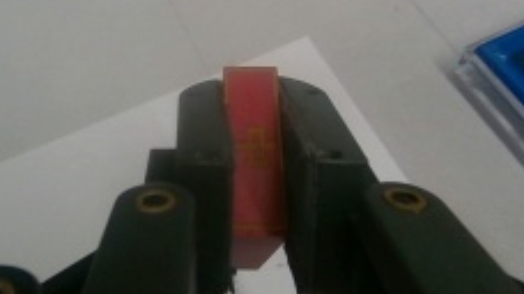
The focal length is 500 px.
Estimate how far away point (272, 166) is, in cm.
9.4
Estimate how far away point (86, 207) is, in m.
0.18
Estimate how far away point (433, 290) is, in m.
0.05
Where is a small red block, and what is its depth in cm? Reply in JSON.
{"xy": [253, 152], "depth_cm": 9.6}
